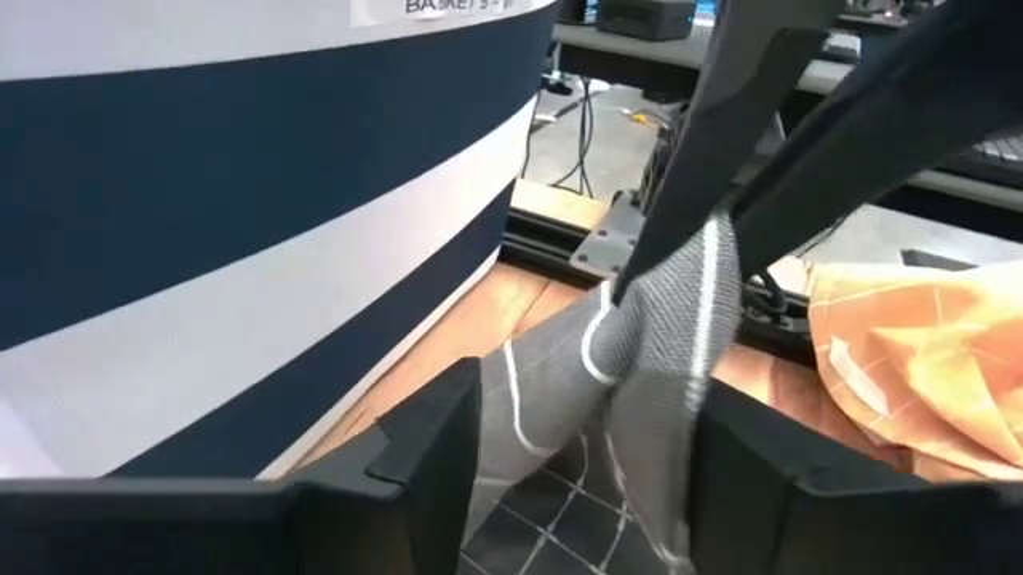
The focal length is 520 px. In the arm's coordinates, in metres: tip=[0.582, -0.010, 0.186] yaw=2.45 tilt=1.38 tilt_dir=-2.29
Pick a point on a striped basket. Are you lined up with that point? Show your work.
Striped basket: pixel (240, 190)
Going straight down, the gripper lands at: (559, 401)
Error right in the image ~ -0.100 m
Error up in the image ~ 0.074 m
Image right, in the arm's axes = (cos(yaw), sin(yaw)) = (cos(2.45), sin(2.45)) = (-0.770, 0.638)
Image up, in the arm's axes = (-sin(yaw), cos(yaw)) = (-0.638, -0.770)
Move = error right * image right + error up * image up = -0.100 * (-0.770, 0.638) + 0.074 * (-0.638, -0.770) = (0.030, -0.121) m
New position = tip + move = (0.582, -0.010) + (0.030, -0.121) = (0.612, -0.131) m
Distance to move = sqrt(0.030**2 + (-0.121)**2) = 0.125 m
Lined up (within 0.02 m)? 0.125 >= 0.02, so no
